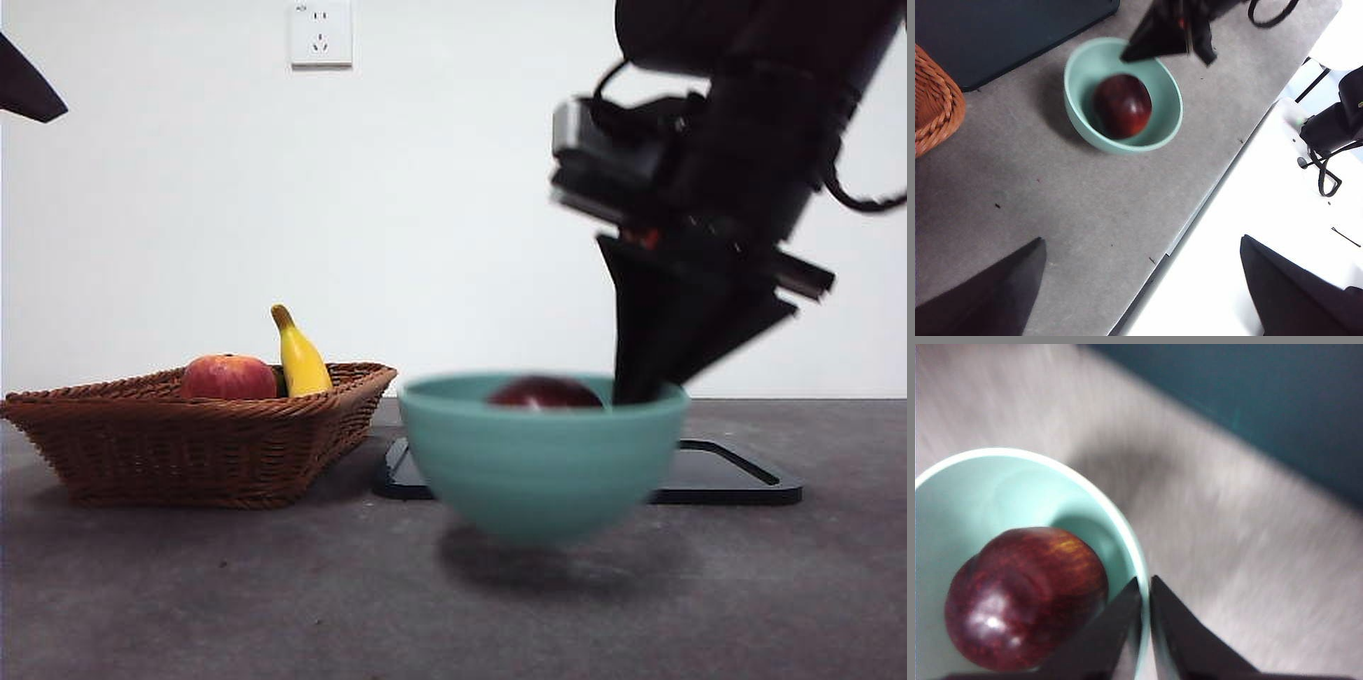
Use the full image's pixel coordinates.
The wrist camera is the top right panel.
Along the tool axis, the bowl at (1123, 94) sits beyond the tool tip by 0.22 meters.
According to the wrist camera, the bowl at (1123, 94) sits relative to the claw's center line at 0.03 meters up.
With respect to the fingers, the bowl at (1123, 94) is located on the left.
